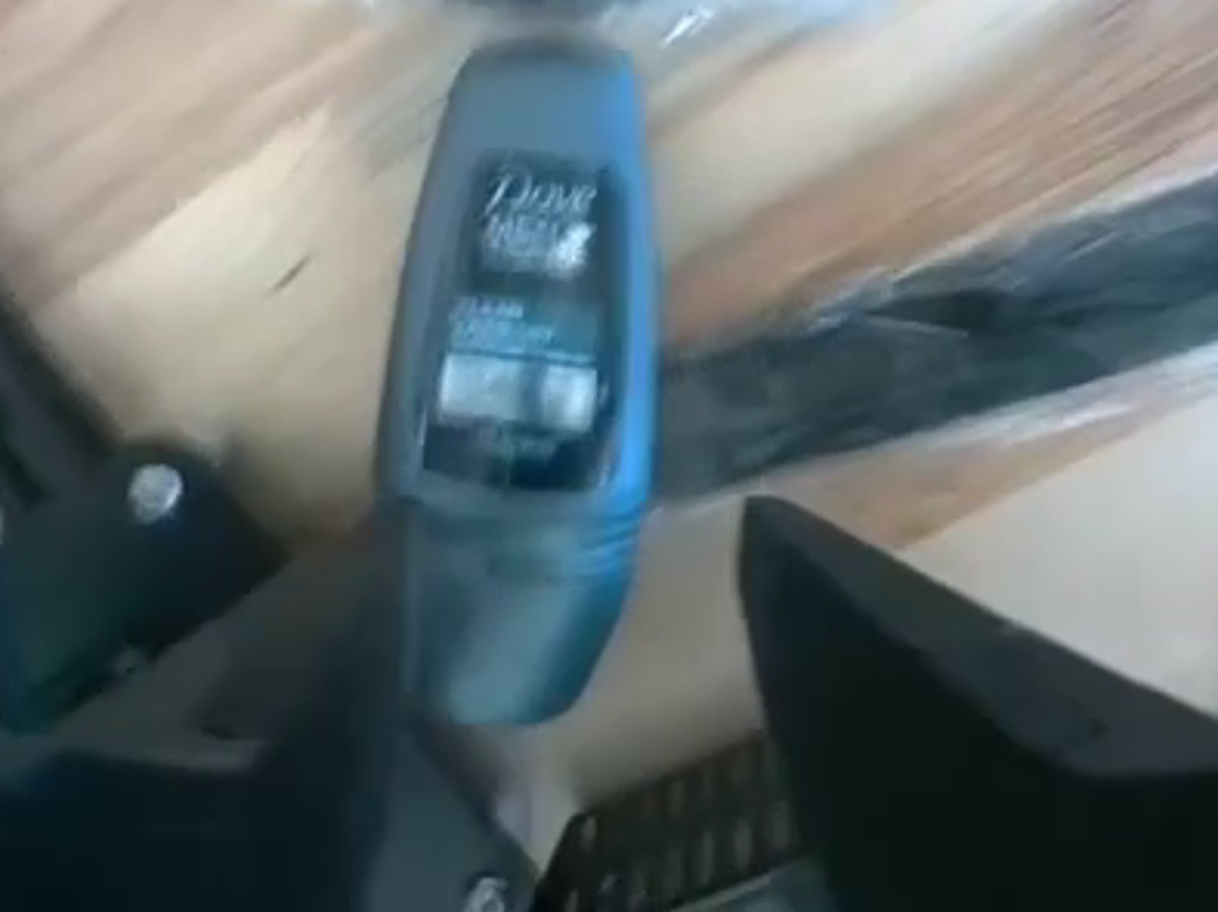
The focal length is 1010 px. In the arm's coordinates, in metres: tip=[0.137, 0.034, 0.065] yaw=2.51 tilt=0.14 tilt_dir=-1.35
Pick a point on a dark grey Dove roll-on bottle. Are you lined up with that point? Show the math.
Dark grey Dove roll-on bottle: at (520, 375)
Where the gripper would land: (603, 419)
Gap right in the picture ≈ -0.013 m
Gap up in the picture ≈ 0.006 m
Picture right, in the arm's axes = (cos(yaw), sin(yaw)) = (cos(2.51), sin(2.51)) = (-0.807, 0.590)
Picture up, in the arm's axes = (-sin(yaw), cos(yaw)) = (-0.590, -0.807)
Move = gap right × picture right + gap up × picture up = -0.013 × (-0.807, 0.590) + 0.006 × (-0.590, -0.807) = (0.007, -0.013) m
Goal = tip + move = (0.137, 0.034) + (0.007, -0.013) = (0.144, 0.021) m
Distance to move = √(0.007² + (-0.013)²) = 0.015 m
Lined up (within 0.02 m)? 0.015 < 0.02, so yes
